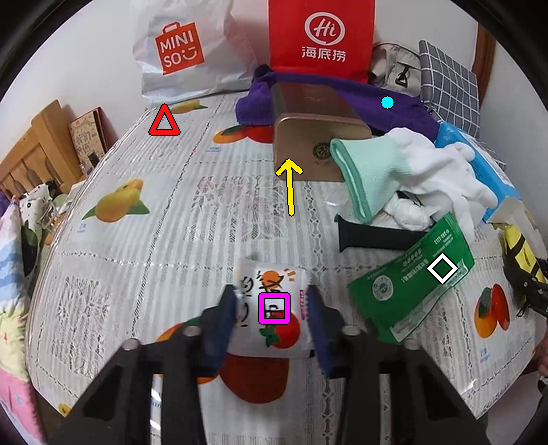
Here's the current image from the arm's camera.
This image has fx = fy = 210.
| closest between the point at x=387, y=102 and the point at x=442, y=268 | the point at x=442, y=268 |
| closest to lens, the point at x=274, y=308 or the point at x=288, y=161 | the point at x=274, y=308 |
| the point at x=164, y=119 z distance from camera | 11.3 inches |
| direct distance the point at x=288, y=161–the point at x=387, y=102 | 14.9 inches |
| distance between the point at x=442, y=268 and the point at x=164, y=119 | 16.4 inches |
